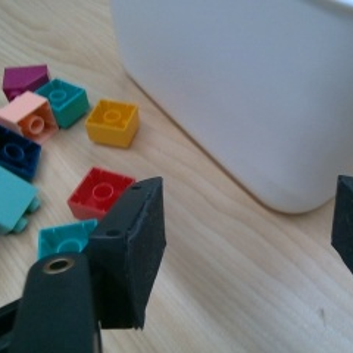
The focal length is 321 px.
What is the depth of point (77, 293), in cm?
5.7
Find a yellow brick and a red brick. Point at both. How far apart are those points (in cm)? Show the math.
Yellow brick: pixel (112, 121), depth ≈ 25.4 cm
Red brick: pixel (102, 193), depth ≈ 20.9 cm
Offset across the image ≈ 5.6 cm
Depth offset = 25.4 - 20.9 = 4.5 cm
Total distance = √(offset across the image² + depth offset²) = √(5.6² + 4.5²) = 7.2 cm
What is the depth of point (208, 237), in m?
0.215
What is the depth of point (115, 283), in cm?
6.9
